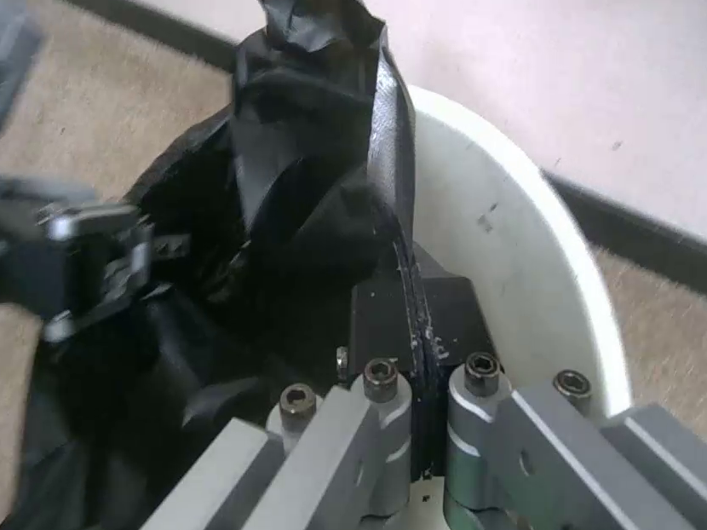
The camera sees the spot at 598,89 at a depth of 39.6 cm.
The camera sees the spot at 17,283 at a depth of 17.3 cm.
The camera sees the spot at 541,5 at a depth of 37.7 cm.
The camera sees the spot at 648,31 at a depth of 34.4 cm.
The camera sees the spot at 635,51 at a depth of 35.8 cm.
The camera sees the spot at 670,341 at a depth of 45.4 cm.
